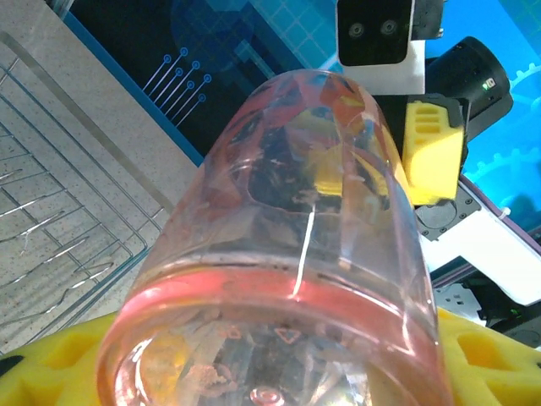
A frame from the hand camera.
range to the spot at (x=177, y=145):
27.7 inches
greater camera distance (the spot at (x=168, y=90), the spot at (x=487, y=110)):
The spot at (x=168, y=90)
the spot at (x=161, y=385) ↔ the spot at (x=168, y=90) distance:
29.4 inches
